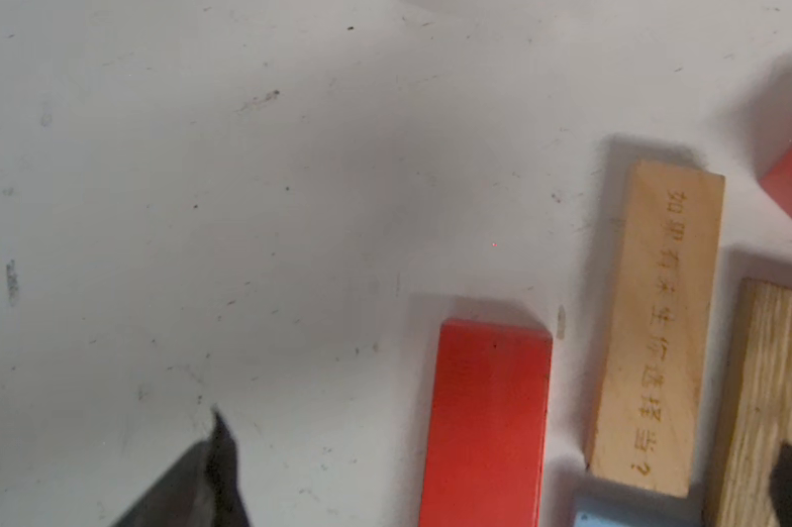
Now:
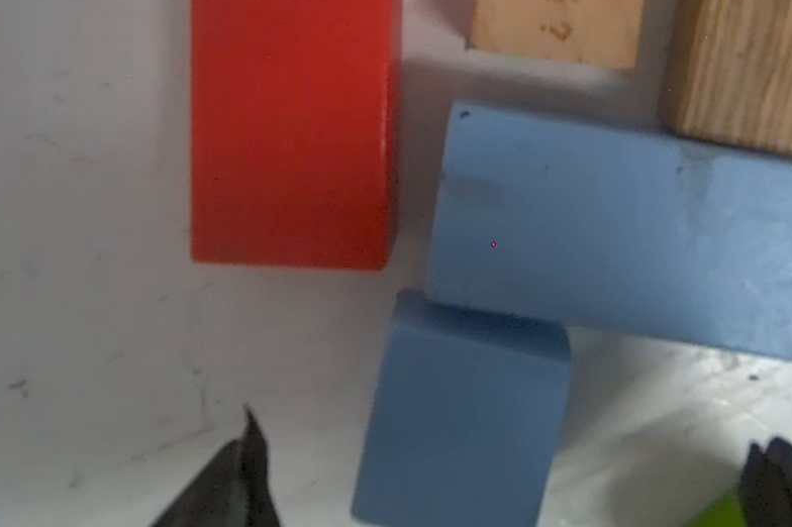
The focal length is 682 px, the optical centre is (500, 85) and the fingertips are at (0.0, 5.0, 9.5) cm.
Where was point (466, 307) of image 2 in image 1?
out of view
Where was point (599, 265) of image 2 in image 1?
out of view
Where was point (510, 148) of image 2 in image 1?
out of view
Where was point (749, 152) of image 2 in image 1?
out of view
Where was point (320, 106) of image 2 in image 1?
[500, 504]
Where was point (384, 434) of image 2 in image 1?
out of view
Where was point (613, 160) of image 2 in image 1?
out of view
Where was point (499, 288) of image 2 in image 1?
out of view
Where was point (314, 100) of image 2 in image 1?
[497, 499]
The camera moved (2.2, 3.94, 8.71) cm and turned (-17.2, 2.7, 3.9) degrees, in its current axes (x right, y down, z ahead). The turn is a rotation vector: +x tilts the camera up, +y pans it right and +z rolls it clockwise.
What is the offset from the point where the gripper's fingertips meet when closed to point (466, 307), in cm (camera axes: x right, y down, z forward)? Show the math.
Match in image 1: out of view, so can't triangulate
Depth by eye ≈ 10.5 cm
Right of the camera ≈ -0.5 cm
Down from the camera ≈ 3.2 cm
Offset = (right, down, depth) - fingertips = (-0.5, 3.2, 10.5) - (0.0, 5.0, 9.5) = (-0.5, -1.8, 1.0) cm
Between the fingers? no
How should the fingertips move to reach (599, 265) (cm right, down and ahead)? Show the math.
Match in image 1: out of view, so can't triangulate
Depth by eye ≈ 10.3 cm
Right of the camera ≈ 1.5 cm
Down from the camera ≈ 2.5 cm
Offset = (right, down, depth) - fingertips = (1.5, 2.5, 10.3) - (0.0, 5.0, 9.5) = (1.5, -2.5, 0.8) cm
Between the fingers? no
